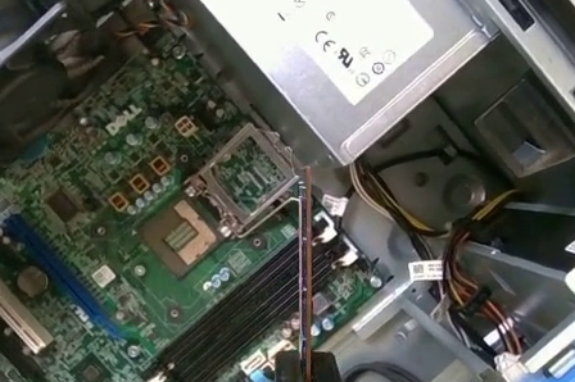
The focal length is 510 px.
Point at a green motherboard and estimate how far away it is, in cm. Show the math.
Pixel: (94, 232)
Edges: (7, 378), (275, 138)
Size in the image = sqrt((275 - 7)**2 + (378 - 138)**2) = 360 px
True size ~ 24.8 cm
Distance from the camera = focal length * true size / size in the image = 510 * 24.8 / 360 = 35.1 cm
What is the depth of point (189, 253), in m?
0.342
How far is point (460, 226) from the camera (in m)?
0.304
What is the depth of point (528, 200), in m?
0.323
